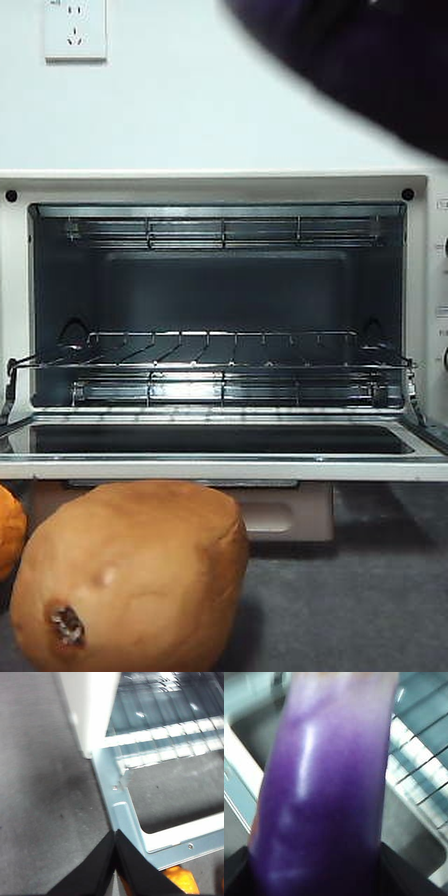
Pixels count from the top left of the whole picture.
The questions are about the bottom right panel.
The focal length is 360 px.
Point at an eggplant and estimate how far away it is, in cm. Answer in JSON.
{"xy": [325, 804], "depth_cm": 9.6}
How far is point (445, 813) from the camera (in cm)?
34.8
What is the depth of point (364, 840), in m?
0.101
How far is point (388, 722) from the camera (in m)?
0.108
